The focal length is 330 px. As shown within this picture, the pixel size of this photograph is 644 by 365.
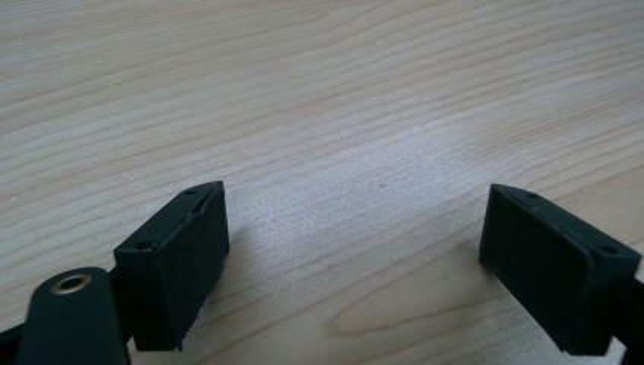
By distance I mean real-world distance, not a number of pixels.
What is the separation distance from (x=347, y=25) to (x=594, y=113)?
10.9 centimetres

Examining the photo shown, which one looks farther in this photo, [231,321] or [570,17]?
[570,17]

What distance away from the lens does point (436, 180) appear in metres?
0.114

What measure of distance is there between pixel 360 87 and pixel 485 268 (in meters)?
0.081

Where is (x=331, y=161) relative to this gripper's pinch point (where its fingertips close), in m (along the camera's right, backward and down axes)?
(-0.006, -0.004, -0.015)

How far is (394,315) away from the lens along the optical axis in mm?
93

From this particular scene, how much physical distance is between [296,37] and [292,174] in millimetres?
72

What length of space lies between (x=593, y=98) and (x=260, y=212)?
139 mm

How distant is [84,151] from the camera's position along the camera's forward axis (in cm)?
12.0

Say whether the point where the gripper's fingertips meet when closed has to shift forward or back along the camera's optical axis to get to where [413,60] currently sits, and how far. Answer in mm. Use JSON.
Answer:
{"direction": "forward", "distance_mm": 29}

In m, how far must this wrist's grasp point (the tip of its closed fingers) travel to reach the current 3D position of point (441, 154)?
0.038

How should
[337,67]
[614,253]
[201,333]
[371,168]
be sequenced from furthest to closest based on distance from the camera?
[337,67], [371,168], [201,333], [614,253]

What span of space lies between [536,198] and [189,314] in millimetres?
84

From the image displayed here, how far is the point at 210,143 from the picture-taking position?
0.121 metres

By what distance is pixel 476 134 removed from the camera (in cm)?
12.3

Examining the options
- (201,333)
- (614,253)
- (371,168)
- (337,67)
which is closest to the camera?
(614,253)

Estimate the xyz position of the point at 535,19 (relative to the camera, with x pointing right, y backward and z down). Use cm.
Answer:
(10.2, -15.7, -7.9)

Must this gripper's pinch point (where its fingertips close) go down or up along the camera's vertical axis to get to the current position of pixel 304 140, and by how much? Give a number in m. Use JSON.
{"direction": "up", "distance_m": 0.023}

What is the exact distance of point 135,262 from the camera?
60mm

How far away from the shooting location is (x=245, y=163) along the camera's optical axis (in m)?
0.117

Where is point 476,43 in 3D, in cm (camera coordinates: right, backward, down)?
(6.9, -14.8, -6.3)

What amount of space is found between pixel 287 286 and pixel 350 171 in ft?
0.145

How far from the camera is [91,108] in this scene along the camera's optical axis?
12.9 centimetres

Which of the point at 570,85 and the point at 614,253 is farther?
the point at 570,85

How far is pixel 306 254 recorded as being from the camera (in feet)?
0.333

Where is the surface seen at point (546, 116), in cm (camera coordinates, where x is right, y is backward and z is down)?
(8.7, -12.8, -2.6)
